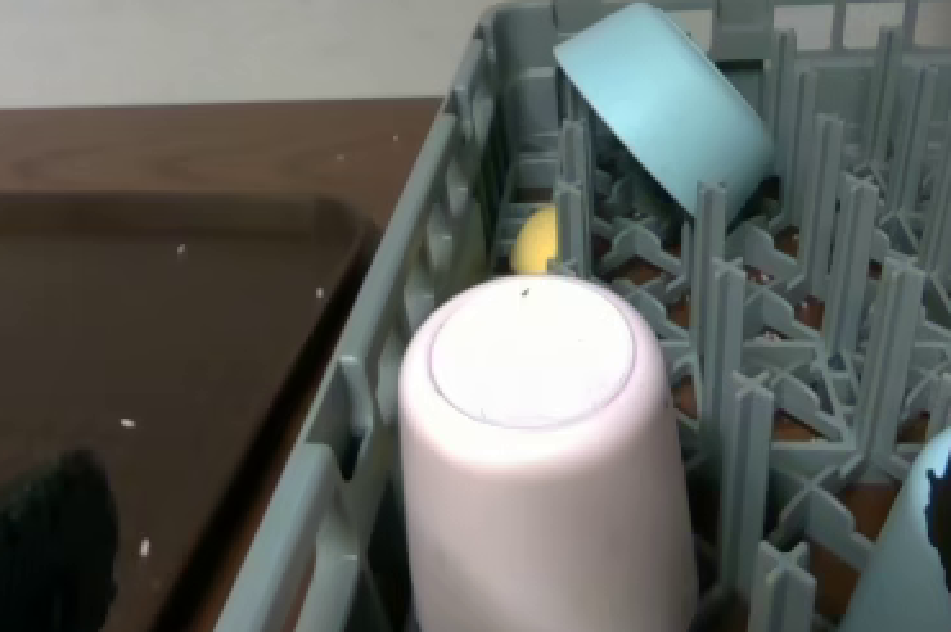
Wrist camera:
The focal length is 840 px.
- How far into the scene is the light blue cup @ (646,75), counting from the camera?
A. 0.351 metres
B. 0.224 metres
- A.
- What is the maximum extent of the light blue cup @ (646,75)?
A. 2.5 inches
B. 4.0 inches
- B.
